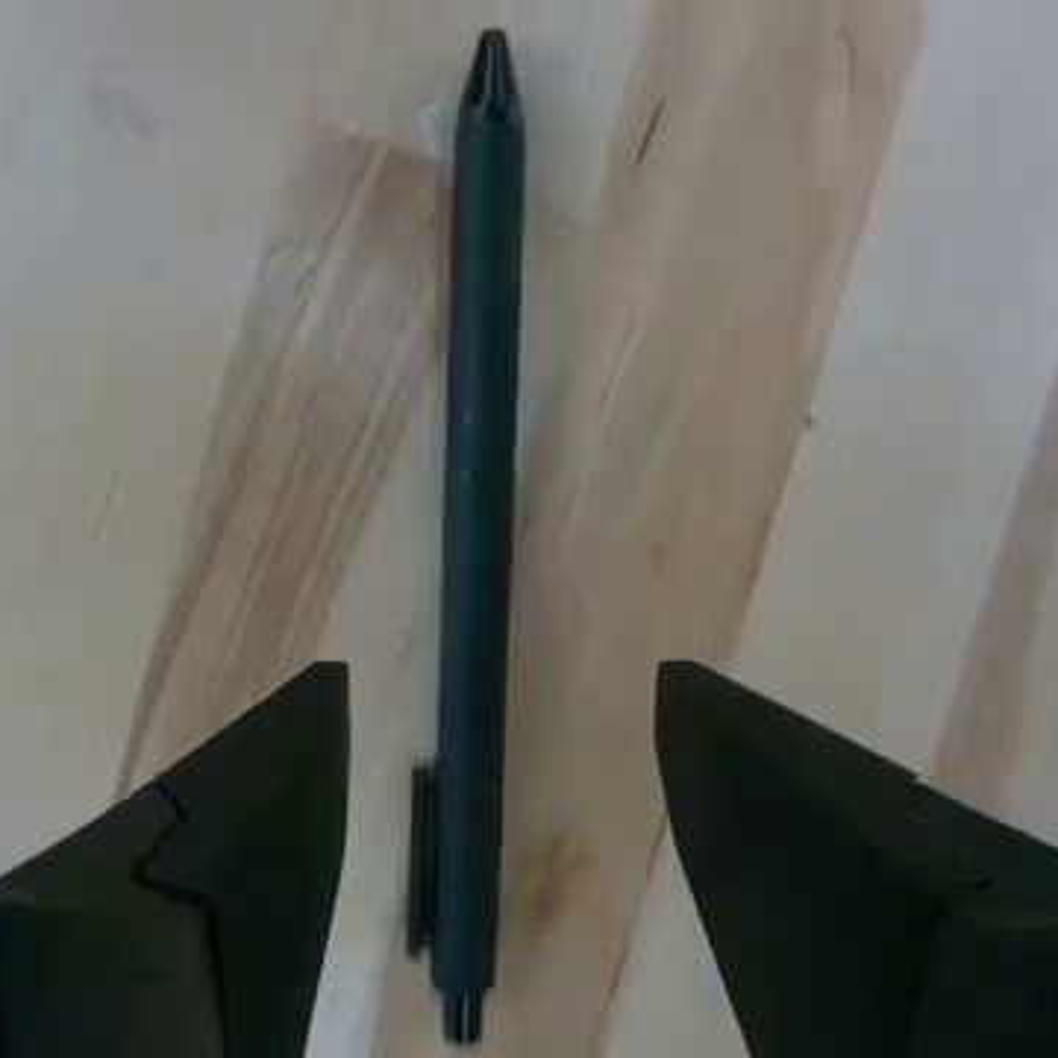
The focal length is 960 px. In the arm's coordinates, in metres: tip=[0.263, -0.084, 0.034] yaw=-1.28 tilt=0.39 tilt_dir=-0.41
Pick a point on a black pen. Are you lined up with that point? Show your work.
Black pen: pixel (454, 789)
Going straight down, the gripper lands at: (438, 660)
Error right in the image ≈ 0.002 m
Error up in the image ≈ -0.019 m
Image right, in the arm's axes = (cos(yaw), sin(yaw)) = (cos(-1.28), sin(-1.28)) = (0.287, -0.958)
Image up, in the arm's axes = (-sin(yaw), cos(yaw)) = (0.958, 0.287)
Move = error right × image right + error up × image up = 0.002 × (0.287, -0.958) + (-0.019) × (0.958, 0.287) = (-0.018, -0.007) m
Goal = tip + move = (0.263, -0.084) + (-0.018, -0.007) = (0.245, -0.091) m
Distance to move = √((-0.018)² + (-0.007)²) = 0.019 m
Lined up (within 0.02 m)? 0.019 < 0.02, so yes
